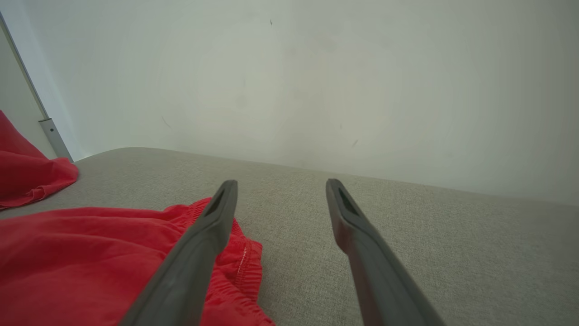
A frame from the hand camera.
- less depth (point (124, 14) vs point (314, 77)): point (314, 77)
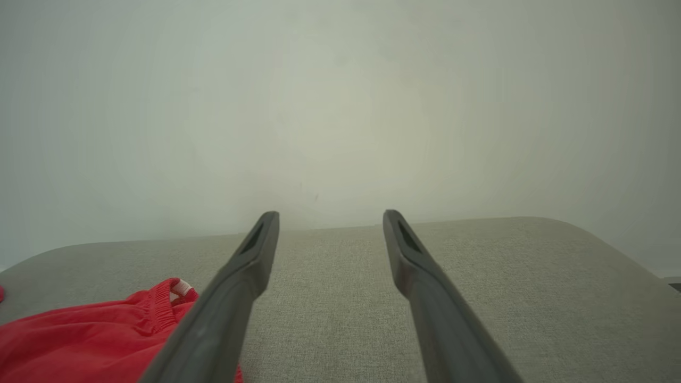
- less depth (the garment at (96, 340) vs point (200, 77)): garment at (96, 340)
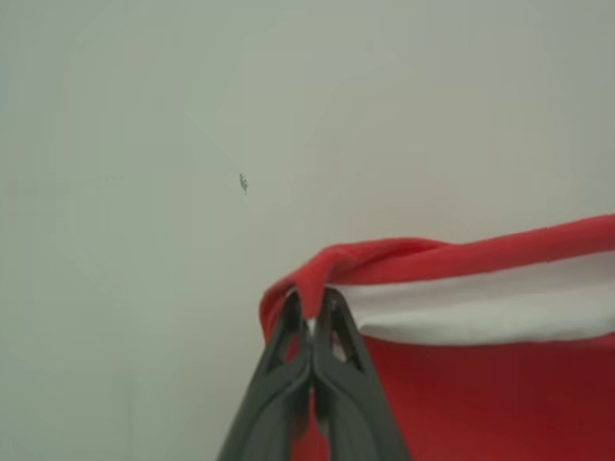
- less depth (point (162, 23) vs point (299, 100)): point (162, 23)
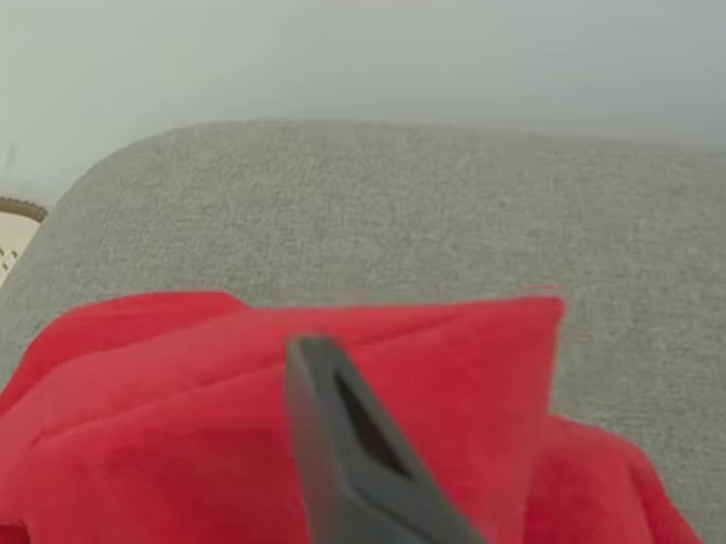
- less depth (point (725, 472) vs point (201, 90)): point (725, 472)
